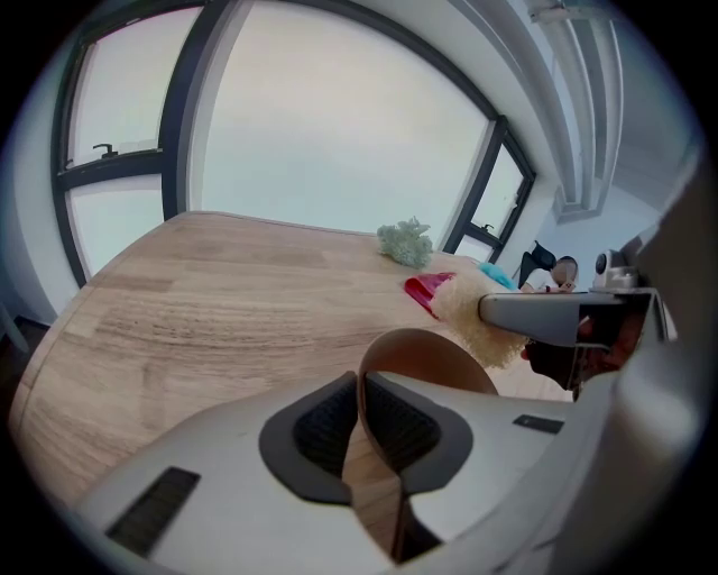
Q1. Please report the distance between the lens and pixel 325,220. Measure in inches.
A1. 32 in

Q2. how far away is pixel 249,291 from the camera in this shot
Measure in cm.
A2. 18 cm

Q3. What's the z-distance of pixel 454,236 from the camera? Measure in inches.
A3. 44 in

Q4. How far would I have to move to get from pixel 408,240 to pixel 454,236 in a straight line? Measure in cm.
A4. 97 cm

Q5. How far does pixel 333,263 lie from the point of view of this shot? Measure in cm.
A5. 30 cm

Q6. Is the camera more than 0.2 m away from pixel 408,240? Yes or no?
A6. yes

